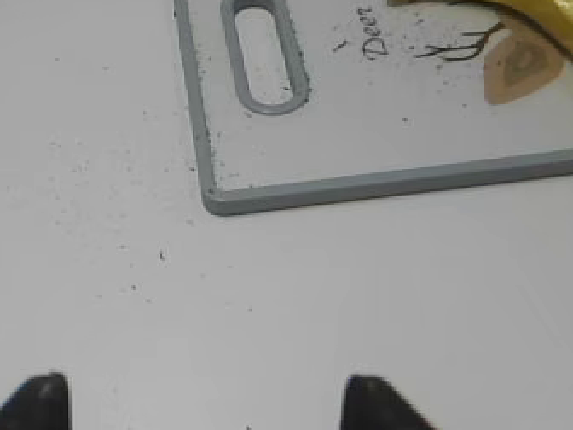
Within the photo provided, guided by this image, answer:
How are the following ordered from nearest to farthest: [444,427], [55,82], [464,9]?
[444,427] → [55,82] → [464,9]

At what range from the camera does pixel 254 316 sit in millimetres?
386

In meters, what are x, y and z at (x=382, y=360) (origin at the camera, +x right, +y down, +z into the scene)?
(0.042, 0.064, 0.375)

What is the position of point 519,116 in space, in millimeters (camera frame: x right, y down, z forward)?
(122, -52, 462)

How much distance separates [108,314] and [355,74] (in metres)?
0.199

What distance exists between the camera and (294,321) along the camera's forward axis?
1.264ft

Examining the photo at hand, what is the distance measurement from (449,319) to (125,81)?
0.226m

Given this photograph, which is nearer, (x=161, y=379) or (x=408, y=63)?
(x=161, y=379)

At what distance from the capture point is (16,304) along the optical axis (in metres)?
0.385

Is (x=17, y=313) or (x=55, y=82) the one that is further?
(x=55, y=82)

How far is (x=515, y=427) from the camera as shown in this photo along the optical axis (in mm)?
359

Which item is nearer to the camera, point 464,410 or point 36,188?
point 464,410

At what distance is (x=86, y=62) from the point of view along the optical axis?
1.596 feet

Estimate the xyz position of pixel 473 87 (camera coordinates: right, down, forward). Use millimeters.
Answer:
(101, -69, 474)

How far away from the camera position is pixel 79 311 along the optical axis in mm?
384

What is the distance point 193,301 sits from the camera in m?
0.389

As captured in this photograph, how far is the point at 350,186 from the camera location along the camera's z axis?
42.9 cm

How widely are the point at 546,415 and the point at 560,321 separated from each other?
0.047m

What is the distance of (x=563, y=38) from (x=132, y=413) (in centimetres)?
31.0

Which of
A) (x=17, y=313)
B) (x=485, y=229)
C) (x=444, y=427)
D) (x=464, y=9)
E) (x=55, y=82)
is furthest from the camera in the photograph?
(x=464, y=9)

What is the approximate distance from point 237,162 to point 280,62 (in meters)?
0.080

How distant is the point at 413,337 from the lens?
1.256 ft

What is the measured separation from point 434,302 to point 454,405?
5.0 centimetres
